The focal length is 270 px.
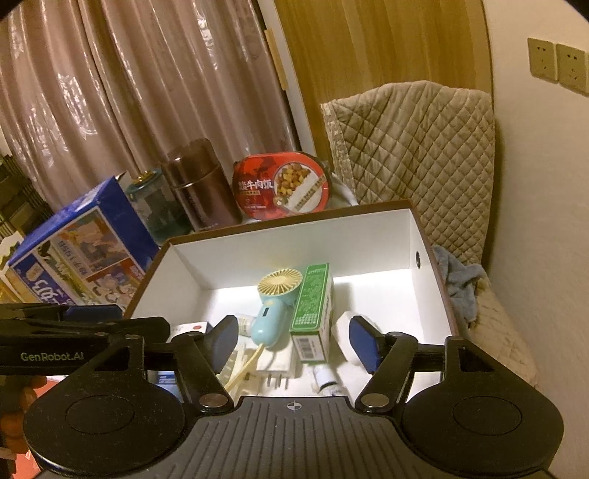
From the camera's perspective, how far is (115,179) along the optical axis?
377 mm

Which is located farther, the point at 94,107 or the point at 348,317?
the point at 94,107

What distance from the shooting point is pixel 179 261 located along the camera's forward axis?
0.40 meters

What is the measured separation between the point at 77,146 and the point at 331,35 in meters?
1.57

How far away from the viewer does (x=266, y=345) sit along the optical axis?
0.29 m

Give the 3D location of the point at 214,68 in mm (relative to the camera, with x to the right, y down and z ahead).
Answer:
(-371, -873, 1040)

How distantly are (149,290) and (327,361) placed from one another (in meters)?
0.24

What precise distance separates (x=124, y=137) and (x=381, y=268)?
1477 millimetres

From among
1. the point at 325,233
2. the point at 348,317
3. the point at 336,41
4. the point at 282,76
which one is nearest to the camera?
the point at 348,317

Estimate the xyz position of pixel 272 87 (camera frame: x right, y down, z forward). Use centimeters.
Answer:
(-10.2, -81.2, 116.0)

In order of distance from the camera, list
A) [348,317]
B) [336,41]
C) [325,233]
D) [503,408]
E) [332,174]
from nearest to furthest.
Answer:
1. [503,408]
2. [348,317]
3. [325,233]
4. [336,41]
5. [332,174]

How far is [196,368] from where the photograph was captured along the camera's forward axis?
72 mm

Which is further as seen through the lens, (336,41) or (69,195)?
(69,195)

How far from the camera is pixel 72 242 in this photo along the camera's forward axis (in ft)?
1.08

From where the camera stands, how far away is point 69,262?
0.35 metres

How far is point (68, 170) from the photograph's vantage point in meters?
1.25

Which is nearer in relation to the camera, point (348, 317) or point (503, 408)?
point (503, 408)

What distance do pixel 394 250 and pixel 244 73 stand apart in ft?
4.05

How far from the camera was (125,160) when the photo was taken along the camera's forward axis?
1.29 m

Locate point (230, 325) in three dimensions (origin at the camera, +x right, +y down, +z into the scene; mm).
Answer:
(-28, 31, 119)

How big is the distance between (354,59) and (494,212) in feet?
1.91

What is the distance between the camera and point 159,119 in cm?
119.1

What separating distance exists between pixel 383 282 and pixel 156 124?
137.7 centimetres
